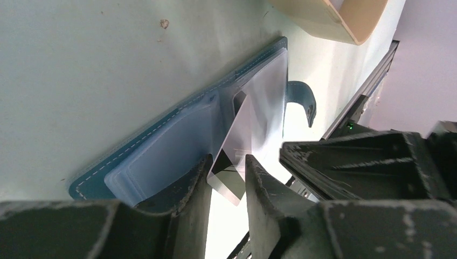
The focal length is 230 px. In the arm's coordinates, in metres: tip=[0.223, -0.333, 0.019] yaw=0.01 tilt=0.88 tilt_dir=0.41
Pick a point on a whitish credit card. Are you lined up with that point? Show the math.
Whitish credit card: pixel (237, 137)
Spot straight below the gripper: (225, 156)
Gap right in the image ≈ 0.013 m
Gap up in the image ≈ 0.008 m
Image right, in the arm's axes = (cos(yaw), sin(yaw)) = (cos(0.01), sin(0.01)) = (1.000, 0.010)
Image up, in the arm's axes = (-sin(yaw), cos(yaw)) = (-0.010, 1.000)
Move = gap right × image right + gap up × image up = 0.013 × (1.000, 0.010) + 0.008 × (-0.010, 1.000) = (0.013, 0.008) m
New position = tip + move = (0.223, -0.333) + (0.013, 0.008) = (0.236, -0.325) m
Length of the move = √(0.013² + 0.008²) = 0.015 m
Lined up (within 0.02 m)? 0.015 < 0.02, so yes
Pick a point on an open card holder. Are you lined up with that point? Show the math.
Open card holder: pixel (161, 145)
Spot straight below the gripper: (225, 156)
Gap right in the image ≈ -0.040 m
Gap up in the image ≈ 0.029 m
Image right, in the arm's axes = (cos(yaw), sin(yaw)) = (cos(0.01), sin(0.01)) = (1.000, 0.010)
Image up, in the arm's axes = (-sin(yaw), cos(yaw)) = (-0.010, 1.000)
Move = gap right × image right + gap up × image up = -0.040 × (1.000, 0.010) + 0.029 × (-0.010, 1.000) = (-0.040, 0.029) m
New position = tip + move = (0.223, -0.333) + (-0.040, 0.029) = (0.183, -0.304) m
Length of the move = √((-0.040)² + 0.029²) = 0.049 m
Lined up (within 0.02 m)? 0.049 ≥ 0.02, so no
